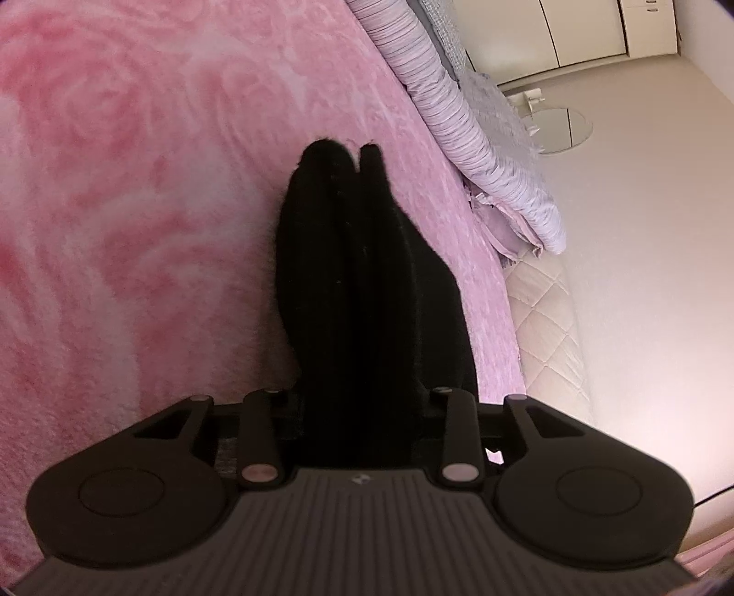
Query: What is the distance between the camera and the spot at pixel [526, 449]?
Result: About 6.4 cm.
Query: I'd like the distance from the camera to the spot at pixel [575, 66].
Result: Maybe 167.4 cm.
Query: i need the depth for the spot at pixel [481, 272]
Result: Close to 88.8 cm.
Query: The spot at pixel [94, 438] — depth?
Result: 7.3 cm from the camera.
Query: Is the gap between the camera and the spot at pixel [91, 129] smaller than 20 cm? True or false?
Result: True.
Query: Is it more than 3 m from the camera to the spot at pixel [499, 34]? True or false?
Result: False.
